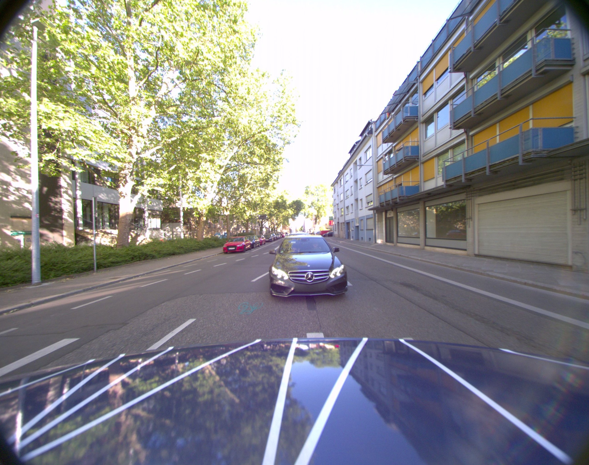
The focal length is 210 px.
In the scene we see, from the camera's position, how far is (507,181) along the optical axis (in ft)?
27.7

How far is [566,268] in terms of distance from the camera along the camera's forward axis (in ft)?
22.1

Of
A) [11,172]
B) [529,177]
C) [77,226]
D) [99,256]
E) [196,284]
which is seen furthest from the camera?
[77,226]

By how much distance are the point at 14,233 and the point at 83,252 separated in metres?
6.77

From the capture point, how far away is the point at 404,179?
16.7 metres

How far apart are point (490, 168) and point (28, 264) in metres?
17.1

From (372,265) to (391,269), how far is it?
39.5 inches

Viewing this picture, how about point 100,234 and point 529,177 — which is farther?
point 100,234

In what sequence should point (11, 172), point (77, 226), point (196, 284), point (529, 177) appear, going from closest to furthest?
1. point (196, 284)
2. point (529, 177)
3. point (11, 172)
4. point (77, 226)

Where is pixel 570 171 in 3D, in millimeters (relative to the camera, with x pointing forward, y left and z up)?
(6564, -8737, 2007)

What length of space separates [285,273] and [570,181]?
953 cm

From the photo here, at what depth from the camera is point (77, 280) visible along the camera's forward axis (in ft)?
26.3

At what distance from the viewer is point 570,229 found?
261 inches

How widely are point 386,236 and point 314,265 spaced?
17744 millimetres

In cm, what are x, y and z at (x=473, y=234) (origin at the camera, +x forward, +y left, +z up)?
(1018, -876, 3)

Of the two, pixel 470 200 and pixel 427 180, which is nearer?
pixel 470 200

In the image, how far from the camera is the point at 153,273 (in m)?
9.60

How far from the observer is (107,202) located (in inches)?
925

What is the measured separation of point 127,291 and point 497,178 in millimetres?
14296

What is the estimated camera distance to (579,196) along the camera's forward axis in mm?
6298

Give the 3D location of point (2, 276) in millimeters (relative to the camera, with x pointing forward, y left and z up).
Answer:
(6291, 8913, -1269)

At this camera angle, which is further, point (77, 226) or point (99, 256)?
point (77, 226)

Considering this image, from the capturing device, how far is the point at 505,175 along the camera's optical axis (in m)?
7.79
